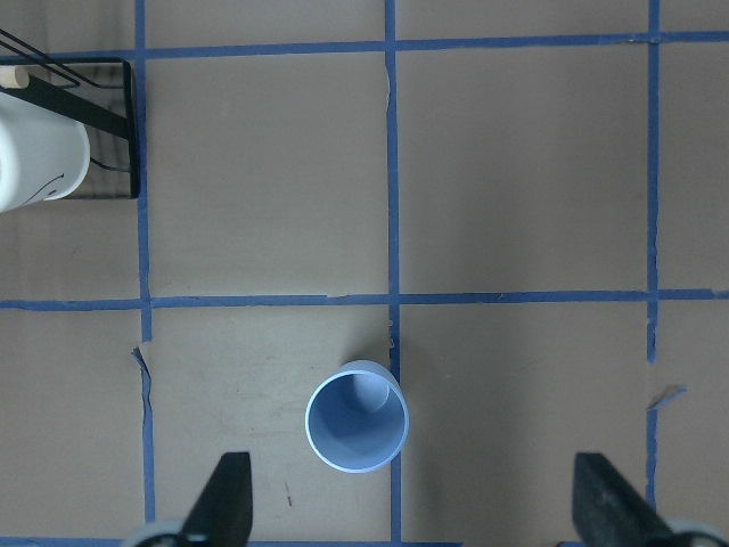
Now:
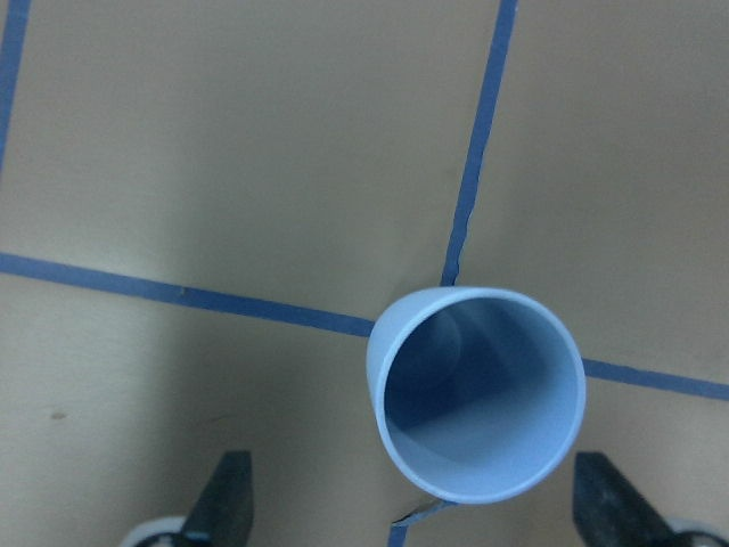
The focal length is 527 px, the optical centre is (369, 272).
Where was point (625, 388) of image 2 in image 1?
out of view
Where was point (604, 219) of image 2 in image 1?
out of view
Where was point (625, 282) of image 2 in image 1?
out of view
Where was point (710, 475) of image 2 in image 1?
out of view
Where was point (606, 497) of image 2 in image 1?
on the gripper
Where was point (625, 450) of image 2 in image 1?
out of view
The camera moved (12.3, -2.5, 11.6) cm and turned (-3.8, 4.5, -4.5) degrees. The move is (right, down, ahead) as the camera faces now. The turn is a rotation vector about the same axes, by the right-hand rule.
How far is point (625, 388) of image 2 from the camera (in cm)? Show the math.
Same point in image 1: out of view, so can't triangulate
Depth by eye ≈ 33.5 cm
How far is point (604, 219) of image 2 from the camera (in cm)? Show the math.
Same point in image 1: out of view, so can't triangulate
Depth by eye ≈ 32.4 cm
